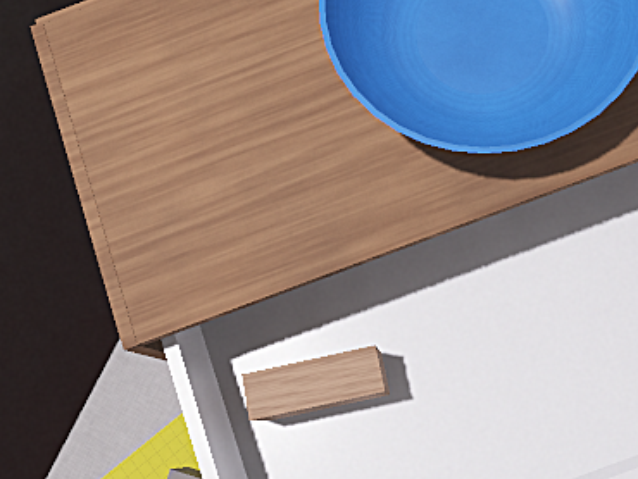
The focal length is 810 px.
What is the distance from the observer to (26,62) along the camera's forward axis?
924 millimetres

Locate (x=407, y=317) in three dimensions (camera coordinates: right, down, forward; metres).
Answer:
(0.054, 0.048, 0.490)

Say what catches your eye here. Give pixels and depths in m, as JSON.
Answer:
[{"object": "block", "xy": [316, 385], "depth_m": 0.448}, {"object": "bowl", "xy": [488, 0], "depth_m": 0.437}]

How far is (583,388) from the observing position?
465mm

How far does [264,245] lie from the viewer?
429mm

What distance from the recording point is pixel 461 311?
0.486m

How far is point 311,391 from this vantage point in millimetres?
447

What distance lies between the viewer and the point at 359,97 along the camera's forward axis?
1.289ft

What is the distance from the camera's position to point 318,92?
44.5 centimetres

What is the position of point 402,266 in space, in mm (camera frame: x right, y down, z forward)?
(52, 17, 498)

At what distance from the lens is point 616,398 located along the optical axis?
1.510 ft
